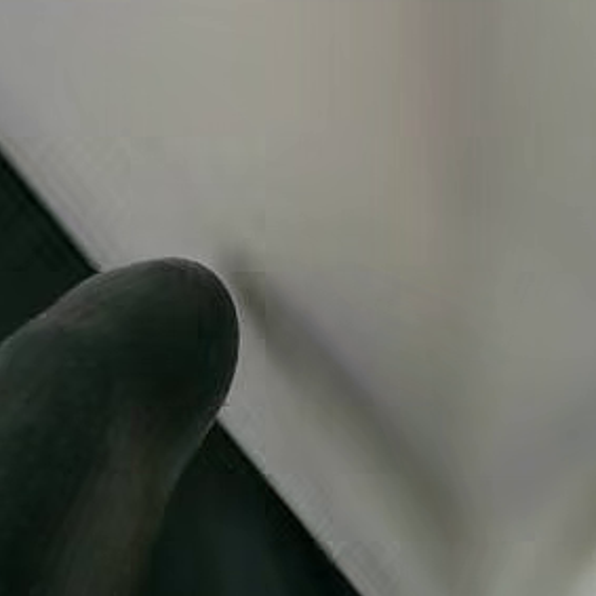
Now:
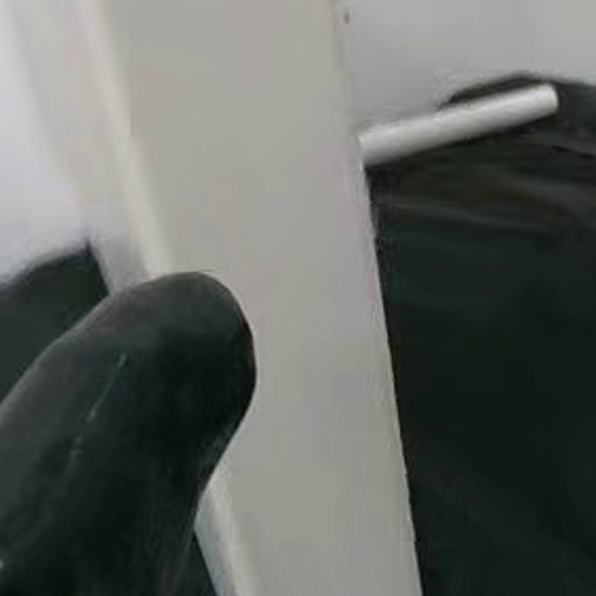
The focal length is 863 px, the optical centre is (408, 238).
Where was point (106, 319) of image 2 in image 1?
on the gripper
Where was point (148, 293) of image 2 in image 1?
on the gripper
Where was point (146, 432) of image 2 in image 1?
on the gripper
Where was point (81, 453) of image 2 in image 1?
on the gripper
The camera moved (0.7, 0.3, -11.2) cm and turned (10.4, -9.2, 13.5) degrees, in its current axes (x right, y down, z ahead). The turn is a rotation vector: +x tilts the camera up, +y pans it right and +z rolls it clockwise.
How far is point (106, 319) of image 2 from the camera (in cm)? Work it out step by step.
Same point in image 1: it moves with the camera, so can't triangulate
Estimated depth ≈ 8.1 cm
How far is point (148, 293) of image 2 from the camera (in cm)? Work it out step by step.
Same point in image 1: it moves with the camera, so can't triangulate
Estimated depth ≈ 8.9 cm
